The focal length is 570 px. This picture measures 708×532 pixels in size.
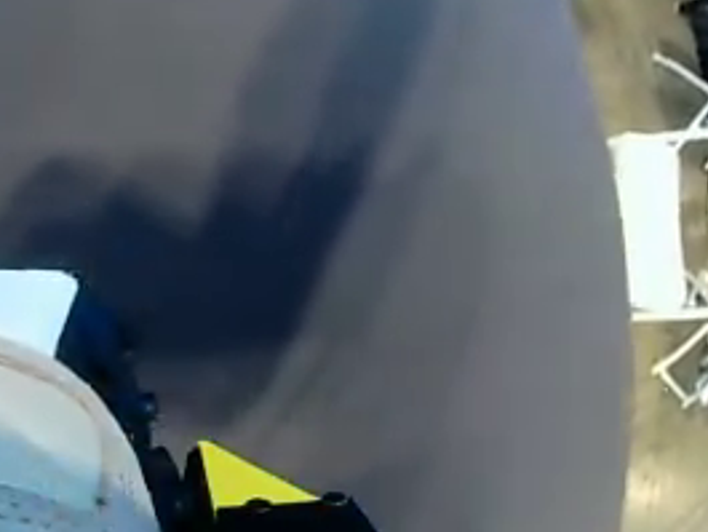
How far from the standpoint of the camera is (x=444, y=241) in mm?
412

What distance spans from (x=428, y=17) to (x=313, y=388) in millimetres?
295

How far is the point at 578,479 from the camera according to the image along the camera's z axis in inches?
19.45

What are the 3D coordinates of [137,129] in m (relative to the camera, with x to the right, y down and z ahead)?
(-0.124, -0.080, 0.305)

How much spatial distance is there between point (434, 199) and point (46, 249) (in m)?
0.266

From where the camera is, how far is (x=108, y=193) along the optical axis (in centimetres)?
29.5

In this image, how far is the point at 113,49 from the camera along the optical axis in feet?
0.984

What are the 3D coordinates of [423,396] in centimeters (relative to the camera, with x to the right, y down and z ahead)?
(5.3, 9.1, 39.7)

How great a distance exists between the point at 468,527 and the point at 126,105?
402 mm

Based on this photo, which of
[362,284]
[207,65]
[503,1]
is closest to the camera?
[207,65]

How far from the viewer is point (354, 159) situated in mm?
377

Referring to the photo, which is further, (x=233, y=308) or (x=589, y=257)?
(x=589, y=257)

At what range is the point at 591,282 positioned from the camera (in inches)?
19.84

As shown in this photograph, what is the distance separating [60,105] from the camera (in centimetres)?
28.2

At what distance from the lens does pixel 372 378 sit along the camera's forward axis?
1.235 feet

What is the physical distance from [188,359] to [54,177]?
0.429 ft

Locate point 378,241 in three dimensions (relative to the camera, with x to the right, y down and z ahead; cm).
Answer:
(1.7, -1.6, 38.3)

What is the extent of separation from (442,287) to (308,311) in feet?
0.356

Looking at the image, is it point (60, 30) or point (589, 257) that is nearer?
point (60, 30)

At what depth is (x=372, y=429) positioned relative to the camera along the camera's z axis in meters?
0.375

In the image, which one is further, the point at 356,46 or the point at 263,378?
the point at 356,46

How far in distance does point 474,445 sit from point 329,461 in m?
0.128

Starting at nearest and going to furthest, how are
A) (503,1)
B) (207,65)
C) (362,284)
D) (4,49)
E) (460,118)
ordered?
1. (4,49)
2. (207,65)
3. (362,284)
4. (460,118)
5. (503,1)
